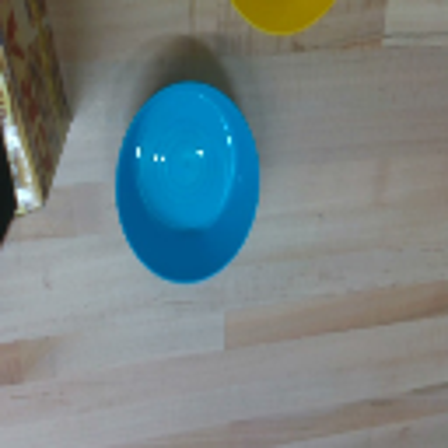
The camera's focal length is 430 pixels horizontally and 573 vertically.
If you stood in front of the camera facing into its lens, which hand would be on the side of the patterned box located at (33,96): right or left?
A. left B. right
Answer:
B. right
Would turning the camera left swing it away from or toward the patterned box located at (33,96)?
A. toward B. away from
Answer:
A. toward
